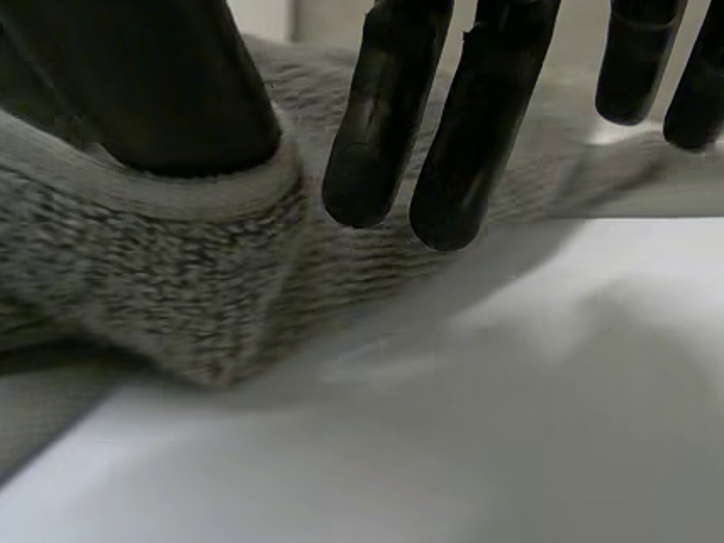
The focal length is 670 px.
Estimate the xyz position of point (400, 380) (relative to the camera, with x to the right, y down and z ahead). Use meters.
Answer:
(0.009, 0.025, 0.153)

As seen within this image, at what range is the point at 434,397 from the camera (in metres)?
0.147

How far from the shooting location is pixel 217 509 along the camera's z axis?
115 millimetres

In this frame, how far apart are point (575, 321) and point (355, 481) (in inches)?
3.55

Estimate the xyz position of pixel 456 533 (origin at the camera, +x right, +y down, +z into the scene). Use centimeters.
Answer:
(1.6, 4.5, 11.1)

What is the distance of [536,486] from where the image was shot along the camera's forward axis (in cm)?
12.2

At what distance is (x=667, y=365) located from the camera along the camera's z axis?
0.535ft

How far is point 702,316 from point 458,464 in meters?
0.107

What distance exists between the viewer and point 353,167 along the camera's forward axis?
0.131m

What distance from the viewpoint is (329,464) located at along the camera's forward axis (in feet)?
0.415

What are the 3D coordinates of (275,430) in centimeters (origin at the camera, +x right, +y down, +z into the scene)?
(-1.7, 3.2, 13.5)

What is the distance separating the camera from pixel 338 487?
0.395ft

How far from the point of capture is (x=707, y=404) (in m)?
0.147

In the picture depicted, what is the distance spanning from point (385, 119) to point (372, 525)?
7.5 centimetres

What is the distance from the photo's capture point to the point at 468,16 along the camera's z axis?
2.504 feet

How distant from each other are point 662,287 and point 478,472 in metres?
0.117

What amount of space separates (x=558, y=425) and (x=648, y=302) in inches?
3.03
